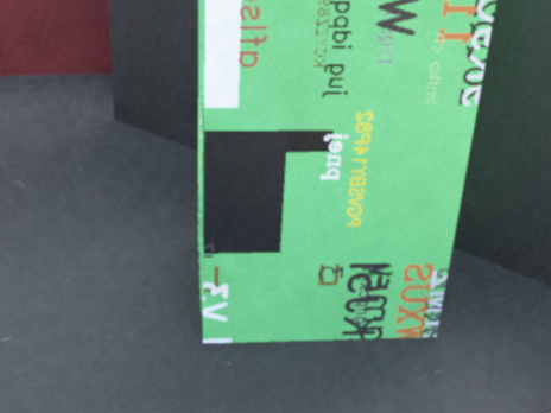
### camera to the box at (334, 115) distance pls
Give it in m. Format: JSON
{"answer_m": 0.328}

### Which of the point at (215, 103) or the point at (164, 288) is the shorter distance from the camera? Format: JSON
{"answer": "point at (215, 103)"}

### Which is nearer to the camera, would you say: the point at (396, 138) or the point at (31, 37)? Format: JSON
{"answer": "point at (396, 138)"}

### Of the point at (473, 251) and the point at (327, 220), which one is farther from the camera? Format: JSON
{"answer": "point at (473, 251)"}

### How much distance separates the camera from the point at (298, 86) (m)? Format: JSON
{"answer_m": 0.320}

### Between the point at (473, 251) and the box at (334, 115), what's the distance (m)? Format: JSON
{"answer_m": 0.140}

